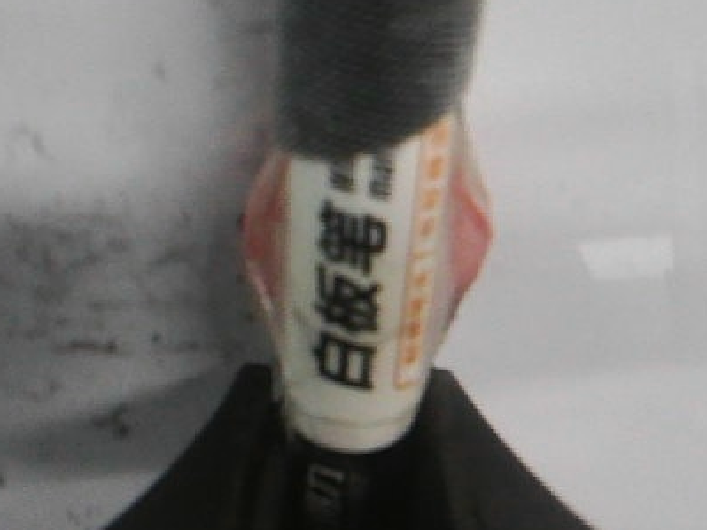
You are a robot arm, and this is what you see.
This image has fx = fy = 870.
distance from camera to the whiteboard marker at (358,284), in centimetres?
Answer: ~8.9 cm
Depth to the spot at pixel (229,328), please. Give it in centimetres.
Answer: ~12.5 cm
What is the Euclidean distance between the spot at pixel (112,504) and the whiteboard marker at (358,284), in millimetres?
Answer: ~79 mm
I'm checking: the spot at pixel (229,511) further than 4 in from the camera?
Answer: No
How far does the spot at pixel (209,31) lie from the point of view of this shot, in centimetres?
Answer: ~9.8 cm
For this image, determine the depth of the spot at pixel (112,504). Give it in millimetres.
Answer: ~146 mm
